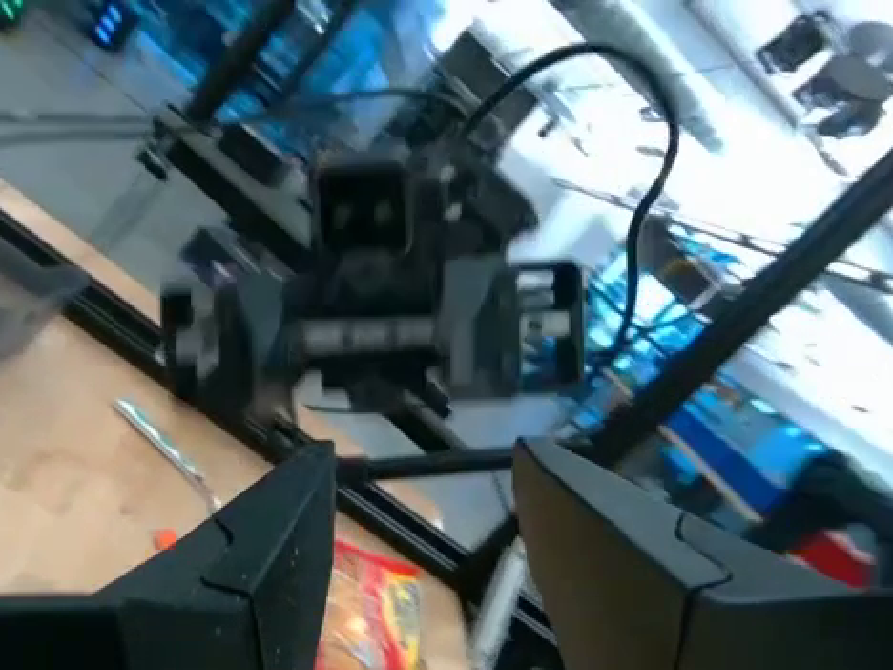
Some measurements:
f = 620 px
### What forward distance along the gripper's axis separates the fingertips from the orange ramen packet? No need to be exact. Reply in plain English.
Only counting the approach direction, the orange ramen packet is forward of the fingertip plane by 27 centimetres.

### which direction should the robot hand go, and how much, to face the orange ramen packet straight on
No need to be exact. Reply in plain English.
To aim the arm at the orange ramen packet, jog it 1 centimetre to the left and 33 centimetres down.

